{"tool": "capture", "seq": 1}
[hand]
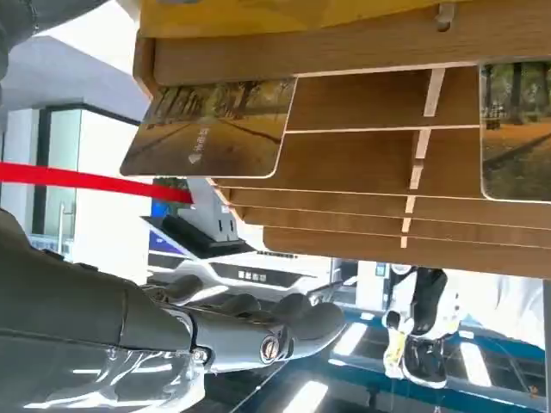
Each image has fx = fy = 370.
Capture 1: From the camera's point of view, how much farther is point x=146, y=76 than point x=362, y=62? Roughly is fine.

Roughly 23 mm.

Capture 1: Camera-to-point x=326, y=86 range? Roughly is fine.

Roughly 148 mm.

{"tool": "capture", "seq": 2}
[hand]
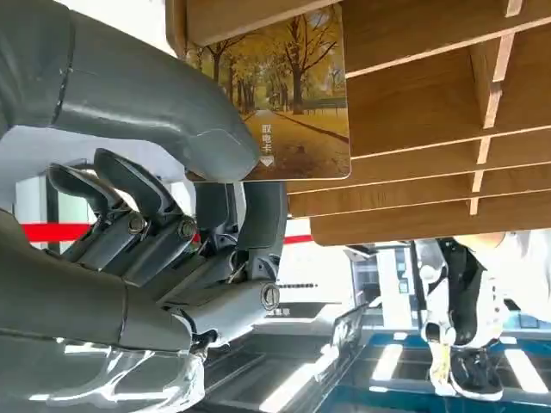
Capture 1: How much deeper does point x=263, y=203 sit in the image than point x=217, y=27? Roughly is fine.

Roughly 96 mm.

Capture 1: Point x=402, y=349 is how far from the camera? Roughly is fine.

Roughly 2035 mm.

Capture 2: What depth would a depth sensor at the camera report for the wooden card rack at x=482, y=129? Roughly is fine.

Roughly 164 mm.

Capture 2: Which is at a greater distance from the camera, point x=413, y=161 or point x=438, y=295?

Point x=438, y=295.

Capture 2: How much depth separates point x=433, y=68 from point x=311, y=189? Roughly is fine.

Roughly 35 mm.

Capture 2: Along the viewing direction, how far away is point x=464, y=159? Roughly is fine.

Roughly 188 mm.

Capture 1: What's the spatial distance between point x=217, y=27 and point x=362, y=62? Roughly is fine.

Roughly 53 mm.

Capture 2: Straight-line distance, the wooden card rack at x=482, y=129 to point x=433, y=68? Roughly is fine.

Roughly 38 mm.

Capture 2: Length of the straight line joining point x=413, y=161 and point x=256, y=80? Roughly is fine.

Roughly 103 mm.

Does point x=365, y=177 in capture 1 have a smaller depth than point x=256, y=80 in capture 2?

No.

